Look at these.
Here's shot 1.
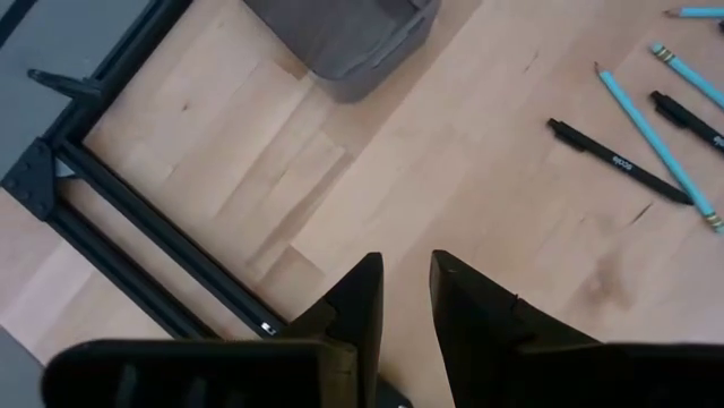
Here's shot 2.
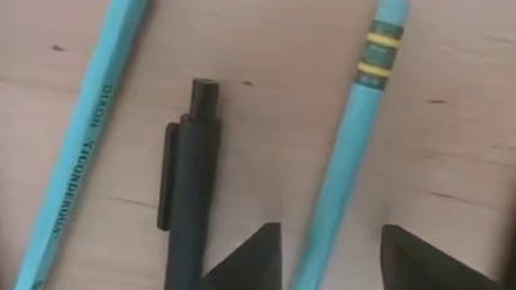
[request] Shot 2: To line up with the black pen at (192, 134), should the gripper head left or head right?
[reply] Left.
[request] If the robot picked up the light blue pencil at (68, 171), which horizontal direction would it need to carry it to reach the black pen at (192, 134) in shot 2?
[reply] Right.
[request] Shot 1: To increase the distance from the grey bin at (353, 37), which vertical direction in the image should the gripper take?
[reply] Down.
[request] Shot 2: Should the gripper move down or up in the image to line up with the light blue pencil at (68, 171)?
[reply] Up.
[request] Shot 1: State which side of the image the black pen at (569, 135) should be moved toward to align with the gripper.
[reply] Left.
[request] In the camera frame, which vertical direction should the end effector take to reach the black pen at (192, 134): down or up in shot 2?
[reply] Up.
